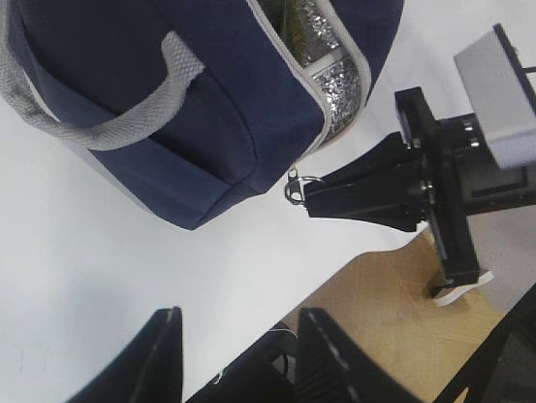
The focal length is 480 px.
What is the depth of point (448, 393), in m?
0.545
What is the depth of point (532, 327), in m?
0.538
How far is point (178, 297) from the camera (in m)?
0.411
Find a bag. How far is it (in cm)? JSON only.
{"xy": [197, 99], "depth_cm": 20.4}
